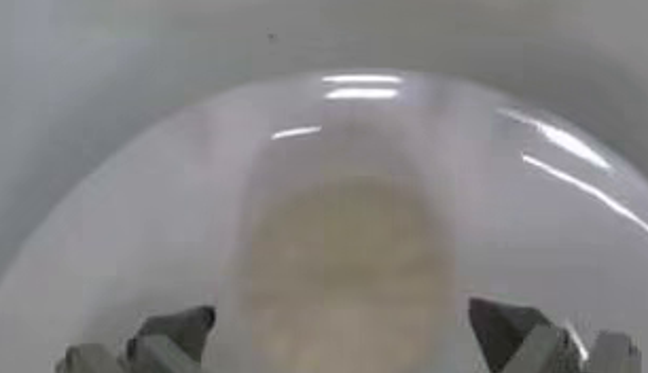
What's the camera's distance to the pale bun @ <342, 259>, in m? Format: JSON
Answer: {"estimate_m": 0.284}
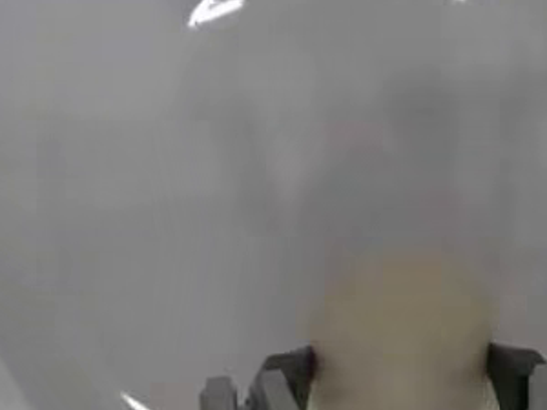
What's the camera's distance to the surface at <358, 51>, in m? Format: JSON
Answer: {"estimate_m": 0.262}
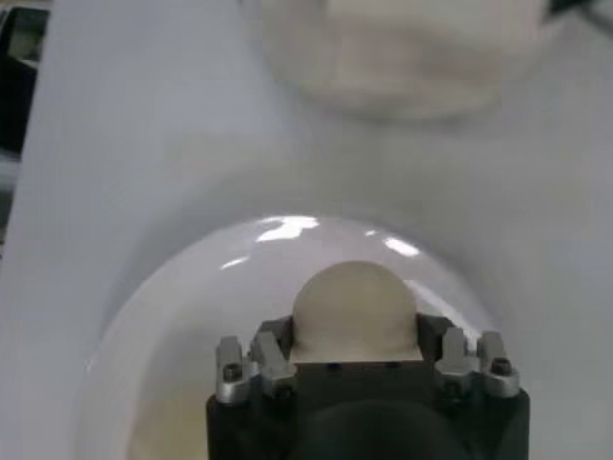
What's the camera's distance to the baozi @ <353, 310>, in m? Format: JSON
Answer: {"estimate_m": 0.222}
